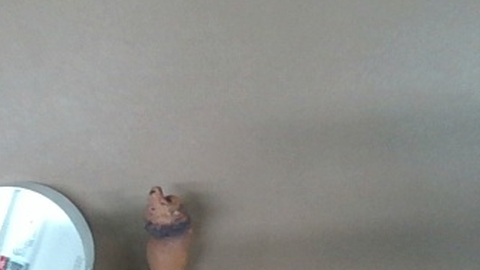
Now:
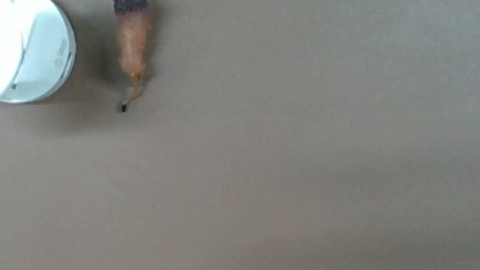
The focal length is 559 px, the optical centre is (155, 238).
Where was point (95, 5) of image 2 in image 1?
[119, 201]
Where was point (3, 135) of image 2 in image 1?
out of view
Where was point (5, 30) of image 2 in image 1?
out of view
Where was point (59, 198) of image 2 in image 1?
out of view
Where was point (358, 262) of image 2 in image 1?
out of view
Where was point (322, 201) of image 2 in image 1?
out of view
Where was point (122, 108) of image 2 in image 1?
out of view
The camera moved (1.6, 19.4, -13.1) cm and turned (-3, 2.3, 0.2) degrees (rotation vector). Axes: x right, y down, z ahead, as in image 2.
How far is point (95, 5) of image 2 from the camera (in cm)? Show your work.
In image 1: (119, 201)
Lens distortion: small
Corrected for the turn = (119, 201) rotated by (3, -2.3, -0.2) degrees = (96, 171)
Parallax in y = 171 - 5 = 166 px
Pixels from centre = 171 - 238 = -67 px
Depth = (focal length × move down - pixels from centre × move ahead) / parallax = (559 × 19.4 - (-67) × (-13.1)) / 166 = (10844.6 - 877.7) / 166 = 9966.9 / 166 = 60.0 cm
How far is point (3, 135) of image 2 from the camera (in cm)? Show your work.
In image 1: out of view, so can't triangulate
Depth ≈ 62.5 cm
